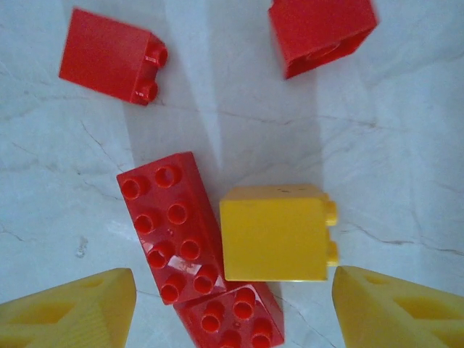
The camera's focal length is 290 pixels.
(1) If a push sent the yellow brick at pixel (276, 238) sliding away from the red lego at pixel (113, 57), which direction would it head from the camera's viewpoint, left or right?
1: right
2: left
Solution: 1: right
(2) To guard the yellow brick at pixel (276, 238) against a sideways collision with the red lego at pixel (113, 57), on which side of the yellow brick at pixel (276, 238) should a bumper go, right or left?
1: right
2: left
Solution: 2: left
